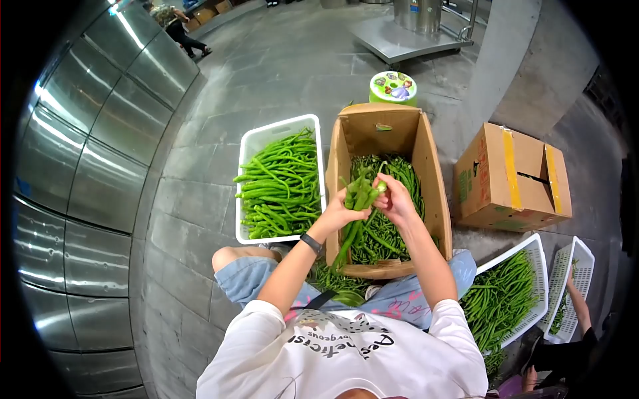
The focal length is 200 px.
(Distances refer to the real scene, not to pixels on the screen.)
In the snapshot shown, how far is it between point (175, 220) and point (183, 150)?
0.632 metres

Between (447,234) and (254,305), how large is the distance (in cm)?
51.8

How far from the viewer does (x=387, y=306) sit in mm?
512

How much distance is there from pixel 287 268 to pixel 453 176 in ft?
2.948

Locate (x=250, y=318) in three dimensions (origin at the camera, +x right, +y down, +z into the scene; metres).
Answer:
(-0.133, 0.204, 0.309)

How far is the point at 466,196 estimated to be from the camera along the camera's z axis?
2.277 ft

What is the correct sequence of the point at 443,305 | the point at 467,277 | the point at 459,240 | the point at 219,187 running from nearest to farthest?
1. the point at 443,305
2. the point at 467,277
3. the point at 459,240
4. the point at 219,187

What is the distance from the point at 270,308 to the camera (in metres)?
0.333

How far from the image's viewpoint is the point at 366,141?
0.856m

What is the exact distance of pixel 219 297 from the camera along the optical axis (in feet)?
3.463

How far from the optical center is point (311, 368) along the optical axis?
203 mm

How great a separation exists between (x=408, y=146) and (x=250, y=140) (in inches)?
29.84

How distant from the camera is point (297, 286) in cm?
40.4

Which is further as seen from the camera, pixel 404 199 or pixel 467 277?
pixel 467 277

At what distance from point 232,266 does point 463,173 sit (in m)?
0.940

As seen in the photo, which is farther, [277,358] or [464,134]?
[464,134]

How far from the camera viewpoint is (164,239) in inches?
48.91

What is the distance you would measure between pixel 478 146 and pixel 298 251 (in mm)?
726

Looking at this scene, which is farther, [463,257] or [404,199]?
[463,257]

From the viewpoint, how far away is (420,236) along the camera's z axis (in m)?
0.378

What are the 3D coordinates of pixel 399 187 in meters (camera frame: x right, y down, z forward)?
(0.148, -0.034, 0.384)

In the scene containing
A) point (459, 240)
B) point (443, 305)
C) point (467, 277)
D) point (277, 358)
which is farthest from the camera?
point (459, 240)

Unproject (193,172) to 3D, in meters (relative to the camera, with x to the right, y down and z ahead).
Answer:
(-0.997, -0.248, 1.316)
